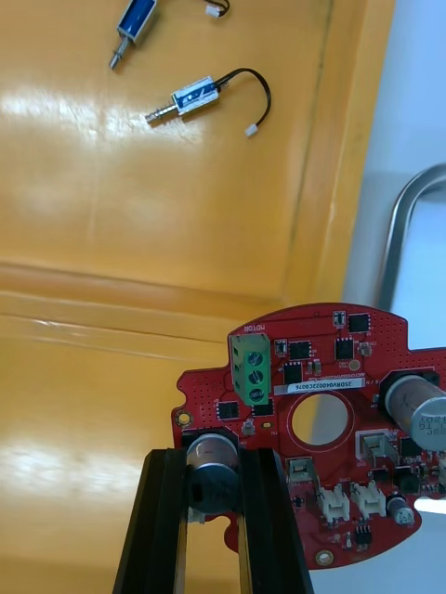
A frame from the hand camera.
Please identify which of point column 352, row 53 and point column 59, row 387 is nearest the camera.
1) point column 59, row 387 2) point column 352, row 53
2)
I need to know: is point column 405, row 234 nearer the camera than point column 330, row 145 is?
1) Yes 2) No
2)
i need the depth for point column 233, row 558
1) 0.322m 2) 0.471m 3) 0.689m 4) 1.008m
1)
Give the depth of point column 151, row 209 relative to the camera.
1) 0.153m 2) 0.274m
2)
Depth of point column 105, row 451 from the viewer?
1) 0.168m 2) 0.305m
2)
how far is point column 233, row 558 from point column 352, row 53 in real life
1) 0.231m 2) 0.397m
2)
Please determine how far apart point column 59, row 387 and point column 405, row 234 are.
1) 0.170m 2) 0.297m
2)
